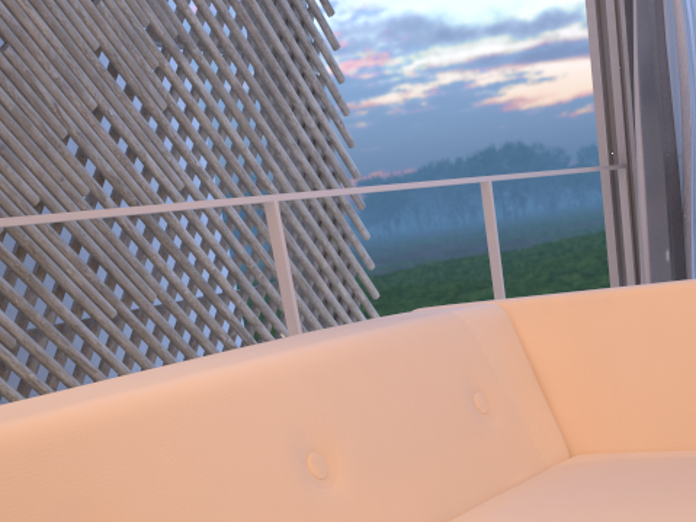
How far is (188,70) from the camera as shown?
4276 millimetres

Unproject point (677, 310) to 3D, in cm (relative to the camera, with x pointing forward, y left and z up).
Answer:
(109, -29, -4)

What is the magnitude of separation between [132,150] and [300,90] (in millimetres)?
1053

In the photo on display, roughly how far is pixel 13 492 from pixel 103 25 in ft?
11.1

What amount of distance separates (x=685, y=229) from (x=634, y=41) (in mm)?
350

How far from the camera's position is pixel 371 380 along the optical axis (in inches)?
38.1

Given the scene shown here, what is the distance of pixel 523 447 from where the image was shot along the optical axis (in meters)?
1.09

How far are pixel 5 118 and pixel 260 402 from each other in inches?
111

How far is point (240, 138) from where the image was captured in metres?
4.46

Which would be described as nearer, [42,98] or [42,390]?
[42,390]

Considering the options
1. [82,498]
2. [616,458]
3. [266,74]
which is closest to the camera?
[82,498]

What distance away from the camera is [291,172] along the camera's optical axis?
186 inches

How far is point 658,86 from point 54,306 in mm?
1809

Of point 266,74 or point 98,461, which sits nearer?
point 98,461

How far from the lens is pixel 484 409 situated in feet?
3.53

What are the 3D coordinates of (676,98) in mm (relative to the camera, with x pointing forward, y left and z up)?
(2568, -648, 305)

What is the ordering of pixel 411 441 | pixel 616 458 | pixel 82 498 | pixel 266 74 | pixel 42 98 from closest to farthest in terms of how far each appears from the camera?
pixel 82 498, pixel 411 441, pixel 616 458, pixel 42 98, pixel 266 74

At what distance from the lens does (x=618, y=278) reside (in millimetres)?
2622

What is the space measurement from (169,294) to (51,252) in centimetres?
57

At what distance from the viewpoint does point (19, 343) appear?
343 cm

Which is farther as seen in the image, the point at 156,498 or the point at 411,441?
the point at 411,441

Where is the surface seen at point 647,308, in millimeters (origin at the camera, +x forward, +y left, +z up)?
(1103, -265, -37)

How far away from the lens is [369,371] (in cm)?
97
